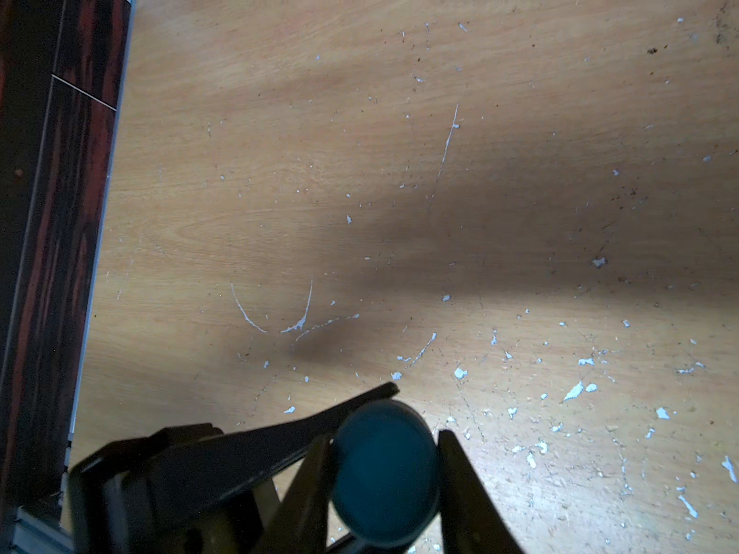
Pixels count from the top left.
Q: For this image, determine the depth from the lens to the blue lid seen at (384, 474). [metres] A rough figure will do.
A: 0.08
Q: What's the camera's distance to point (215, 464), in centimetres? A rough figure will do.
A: 10
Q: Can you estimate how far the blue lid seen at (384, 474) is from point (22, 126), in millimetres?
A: 606
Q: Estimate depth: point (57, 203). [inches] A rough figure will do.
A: 17
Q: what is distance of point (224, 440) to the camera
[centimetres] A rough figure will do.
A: 10
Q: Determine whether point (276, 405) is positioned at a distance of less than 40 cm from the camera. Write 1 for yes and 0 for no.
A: 1
